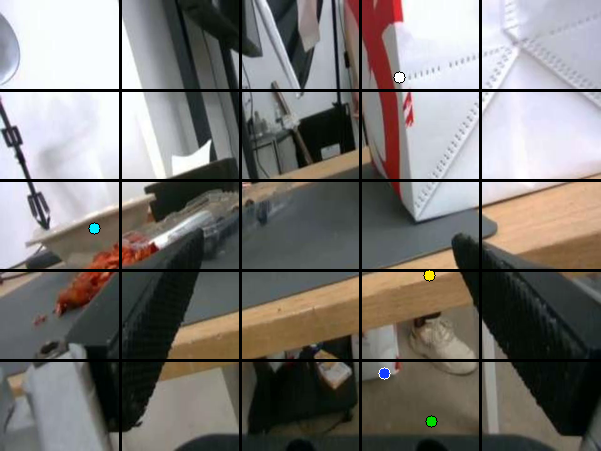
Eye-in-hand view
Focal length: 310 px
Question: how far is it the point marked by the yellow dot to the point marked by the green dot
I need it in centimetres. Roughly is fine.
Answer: 106 centimeters.

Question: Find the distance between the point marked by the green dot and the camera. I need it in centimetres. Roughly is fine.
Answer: 107 centimeters.

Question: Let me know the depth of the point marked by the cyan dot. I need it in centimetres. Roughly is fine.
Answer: 53 centimeters.

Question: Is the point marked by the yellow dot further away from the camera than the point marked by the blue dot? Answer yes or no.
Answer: No.

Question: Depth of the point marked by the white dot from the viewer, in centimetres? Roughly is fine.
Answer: 27 centimeters.

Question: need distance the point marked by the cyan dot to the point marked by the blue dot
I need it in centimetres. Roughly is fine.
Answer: 115 centimeters.

